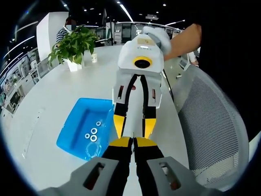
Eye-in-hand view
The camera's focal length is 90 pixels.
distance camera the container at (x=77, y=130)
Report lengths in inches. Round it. The depth is 8 in.
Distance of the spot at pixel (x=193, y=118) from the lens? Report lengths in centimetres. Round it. Looks like 23 cm.
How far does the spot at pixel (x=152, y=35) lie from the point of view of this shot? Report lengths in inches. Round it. The camera is 4 in from the spot at pixel (x=152, y=35).
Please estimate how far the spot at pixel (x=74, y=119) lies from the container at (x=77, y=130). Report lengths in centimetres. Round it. Around 3 cm.
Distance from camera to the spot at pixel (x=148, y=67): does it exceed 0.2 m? no
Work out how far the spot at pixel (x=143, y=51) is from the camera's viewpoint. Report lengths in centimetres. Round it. It's 10 cm away.
